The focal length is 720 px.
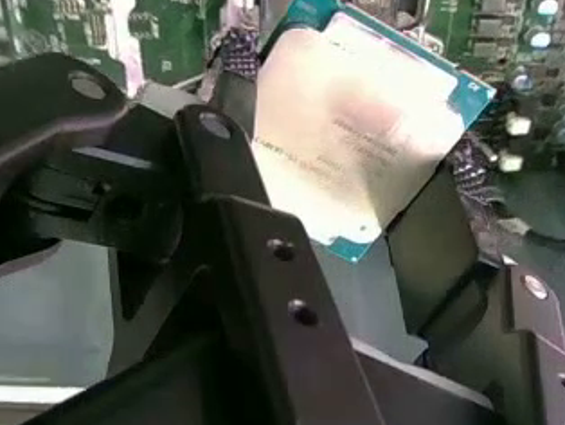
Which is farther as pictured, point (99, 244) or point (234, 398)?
point (99, 244)

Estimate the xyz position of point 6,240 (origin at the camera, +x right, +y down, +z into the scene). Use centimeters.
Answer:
(-3.9, 0.4, 10.1)

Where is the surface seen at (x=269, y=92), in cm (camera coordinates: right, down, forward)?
(-0.3, -2.4, 14.1)

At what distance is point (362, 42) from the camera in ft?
0.44

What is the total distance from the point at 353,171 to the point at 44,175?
71mm

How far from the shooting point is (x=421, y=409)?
8.4cm

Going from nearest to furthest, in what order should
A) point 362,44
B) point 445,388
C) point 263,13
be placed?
point 445,388 < point 362,44 < point 263,13

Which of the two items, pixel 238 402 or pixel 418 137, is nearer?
pixel 238 402

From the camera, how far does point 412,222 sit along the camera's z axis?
0.498 ft

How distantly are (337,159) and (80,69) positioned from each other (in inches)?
2.39

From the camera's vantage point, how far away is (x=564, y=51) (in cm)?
31.5

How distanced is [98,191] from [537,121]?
0.28 meters

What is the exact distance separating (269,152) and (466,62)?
7.82 inches

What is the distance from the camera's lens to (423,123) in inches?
5.65

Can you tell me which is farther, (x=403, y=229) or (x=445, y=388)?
(x=403, y=229)

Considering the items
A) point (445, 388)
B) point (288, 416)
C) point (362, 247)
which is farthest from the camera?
point (362, 247)

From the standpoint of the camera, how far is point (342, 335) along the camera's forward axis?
7.8cm

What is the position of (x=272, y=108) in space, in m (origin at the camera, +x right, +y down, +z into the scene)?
(-0.002, -0.021, 0.143)

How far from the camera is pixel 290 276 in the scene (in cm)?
8.2

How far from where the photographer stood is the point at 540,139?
1.121ft

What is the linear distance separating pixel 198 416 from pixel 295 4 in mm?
90

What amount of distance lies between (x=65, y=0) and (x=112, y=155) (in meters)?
0.23

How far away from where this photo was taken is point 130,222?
4.18 inches
